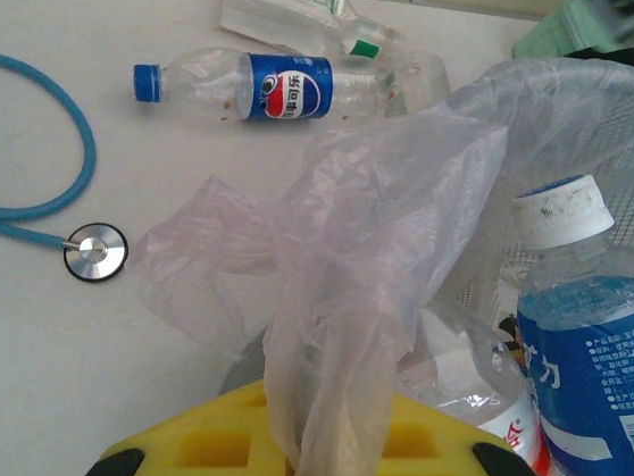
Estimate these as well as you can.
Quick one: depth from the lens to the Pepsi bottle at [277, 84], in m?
0.386 metres

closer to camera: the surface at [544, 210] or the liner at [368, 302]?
the liner at [368, 302]

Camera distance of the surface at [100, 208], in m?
0.346 metres

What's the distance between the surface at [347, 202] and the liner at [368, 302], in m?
0.029 metres

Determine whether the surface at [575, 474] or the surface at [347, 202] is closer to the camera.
the surface at [347, 202]

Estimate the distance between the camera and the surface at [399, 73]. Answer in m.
0.486 metres

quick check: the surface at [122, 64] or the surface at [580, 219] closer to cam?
the surface at [580, 219]

